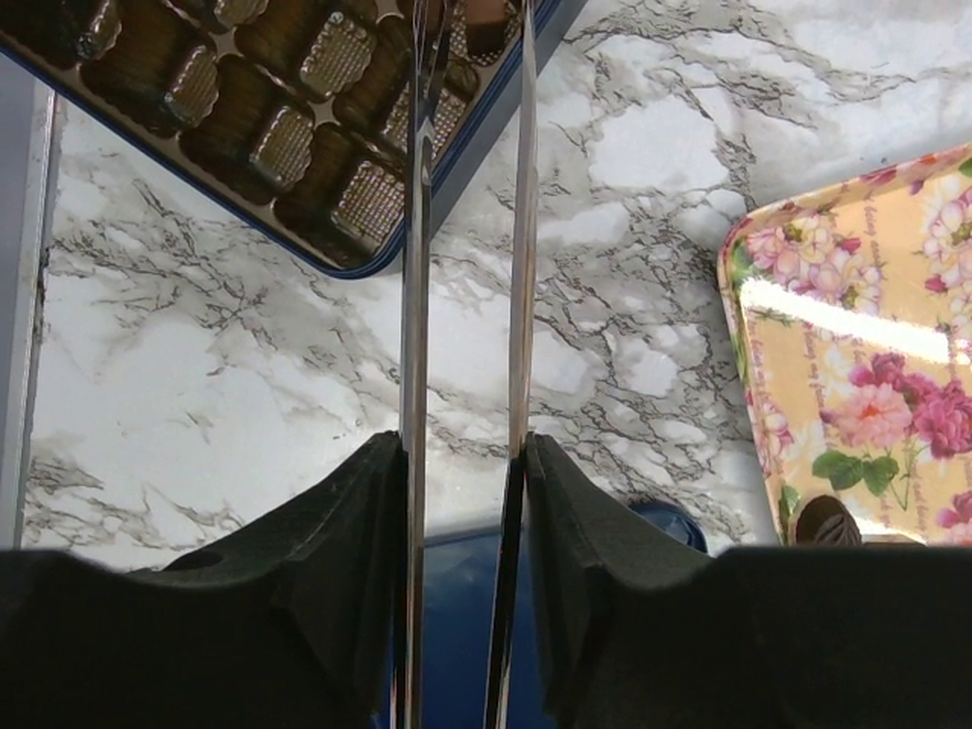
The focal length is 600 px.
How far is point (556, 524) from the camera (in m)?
0.089
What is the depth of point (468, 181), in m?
0.259
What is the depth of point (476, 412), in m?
0.284
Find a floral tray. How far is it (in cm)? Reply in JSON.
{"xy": [845, 280], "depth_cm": 25.7}
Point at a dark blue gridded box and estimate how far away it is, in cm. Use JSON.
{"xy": [271, 102], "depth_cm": 25.0}
